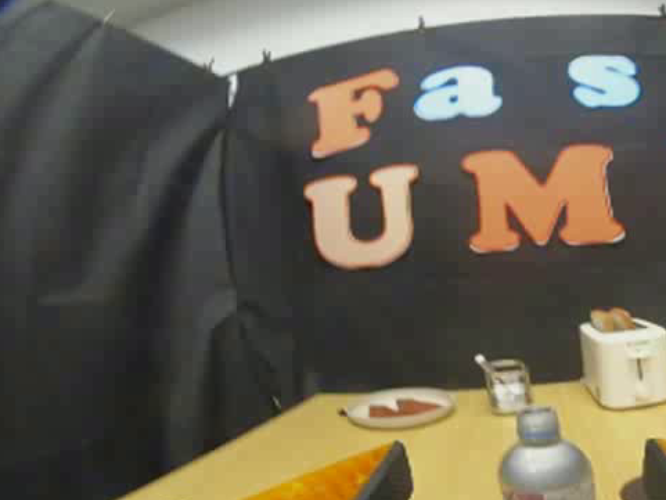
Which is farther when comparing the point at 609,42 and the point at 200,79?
the point at 200,79

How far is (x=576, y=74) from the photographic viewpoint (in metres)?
0.827

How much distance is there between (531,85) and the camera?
2.855ft

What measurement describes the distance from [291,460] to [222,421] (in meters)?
0.480

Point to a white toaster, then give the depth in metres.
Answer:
(626, 360), 0.545 metres

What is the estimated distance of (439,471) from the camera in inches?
18.05

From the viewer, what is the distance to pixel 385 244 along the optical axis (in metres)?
0.982

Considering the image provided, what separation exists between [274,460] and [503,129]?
0.830 metres

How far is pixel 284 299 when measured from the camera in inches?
42.13

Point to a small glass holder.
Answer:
[507,384]

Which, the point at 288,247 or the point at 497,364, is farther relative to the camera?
the point at 288,247

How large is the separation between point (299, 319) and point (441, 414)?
480 mm

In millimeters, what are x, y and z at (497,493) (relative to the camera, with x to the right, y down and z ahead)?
(143, 278, 368)

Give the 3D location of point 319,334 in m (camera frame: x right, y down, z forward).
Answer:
(-0.038, 0.219, 1.043)

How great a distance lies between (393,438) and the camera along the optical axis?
2.009ft

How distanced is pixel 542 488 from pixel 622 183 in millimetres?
788

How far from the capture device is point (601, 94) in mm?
799

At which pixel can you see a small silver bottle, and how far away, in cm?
(549,495), 20.8 cm

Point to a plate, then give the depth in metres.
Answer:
(399, 407), 0.733 metres

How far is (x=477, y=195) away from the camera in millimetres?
901
